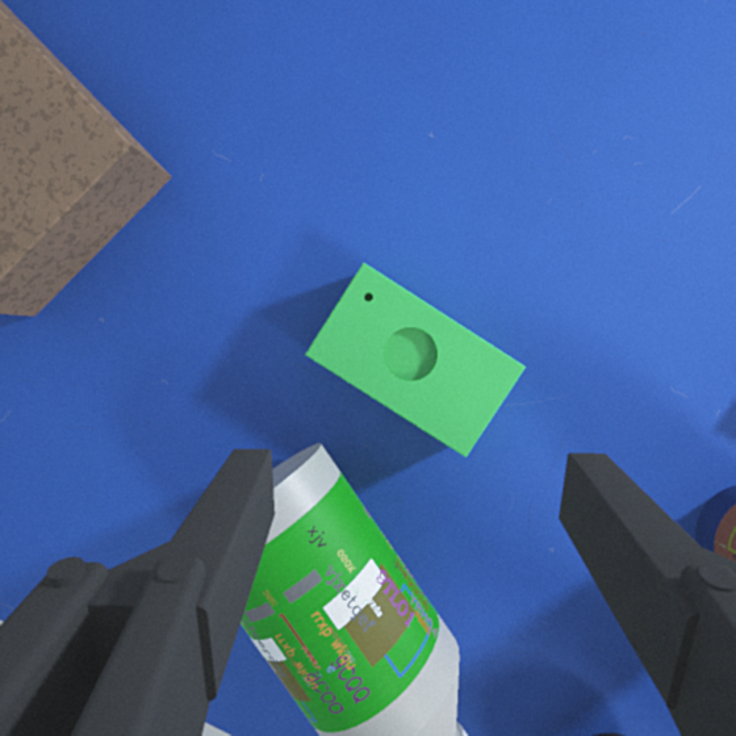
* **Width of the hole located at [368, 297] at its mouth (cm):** 0.4
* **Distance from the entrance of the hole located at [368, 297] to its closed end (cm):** 0.6
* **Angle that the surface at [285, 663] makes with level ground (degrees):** 32
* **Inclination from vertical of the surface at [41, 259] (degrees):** 0
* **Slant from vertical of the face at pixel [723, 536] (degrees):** 0
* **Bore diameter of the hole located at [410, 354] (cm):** 2.4
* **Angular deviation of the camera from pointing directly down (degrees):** 3
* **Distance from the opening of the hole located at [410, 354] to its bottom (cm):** 0.4
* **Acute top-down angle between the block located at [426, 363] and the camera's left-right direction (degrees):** 33
